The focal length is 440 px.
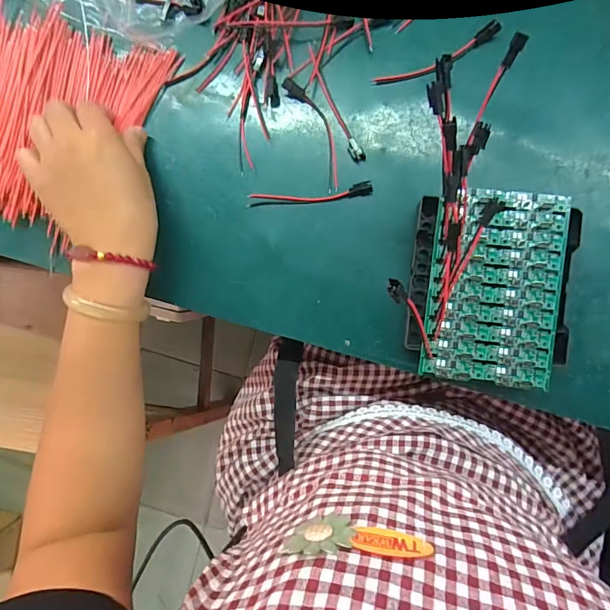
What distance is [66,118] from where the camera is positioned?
31.6 cm

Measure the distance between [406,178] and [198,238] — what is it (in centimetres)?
17.6

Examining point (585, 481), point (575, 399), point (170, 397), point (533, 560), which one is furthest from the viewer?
point (170, 397)

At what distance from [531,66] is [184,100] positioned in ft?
0.90

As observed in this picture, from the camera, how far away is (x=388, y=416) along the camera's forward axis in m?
0.40

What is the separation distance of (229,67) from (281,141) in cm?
7.6

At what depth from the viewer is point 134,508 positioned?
352 mm

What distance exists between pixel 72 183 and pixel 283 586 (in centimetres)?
28.2

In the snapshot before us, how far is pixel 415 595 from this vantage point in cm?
19.6

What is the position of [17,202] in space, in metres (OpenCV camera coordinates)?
(-0.245, -0.087, 0.371)

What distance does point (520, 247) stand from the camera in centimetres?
31.4

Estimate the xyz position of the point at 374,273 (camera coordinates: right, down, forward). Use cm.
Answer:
(5.6, -2.5, 34.8)

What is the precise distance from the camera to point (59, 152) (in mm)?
305

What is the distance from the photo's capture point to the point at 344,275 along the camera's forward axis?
1.152 feet

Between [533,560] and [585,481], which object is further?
[585,481]

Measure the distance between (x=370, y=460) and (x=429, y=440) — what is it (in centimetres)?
7.8

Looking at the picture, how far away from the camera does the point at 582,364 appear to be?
0.33 meters

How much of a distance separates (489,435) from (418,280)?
16.8 cm

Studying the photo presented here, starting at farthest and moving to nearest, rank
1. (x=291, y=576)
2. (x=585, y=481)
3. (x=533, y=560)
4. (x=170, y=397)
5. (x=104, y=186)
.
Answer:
(x=170, y=397) → (x=585, y=481) → (x=104, y=186) → (x=533, y=560) → (x=291, y=576)

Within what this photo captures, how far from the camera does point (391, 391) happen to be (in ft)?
1.42

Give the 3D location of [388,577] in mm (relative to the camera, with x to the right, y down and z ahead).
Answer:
(39, 126, 202)

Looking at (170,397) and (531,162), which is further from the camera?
(170,397)

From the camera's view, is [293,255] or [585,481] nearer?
[293,255]
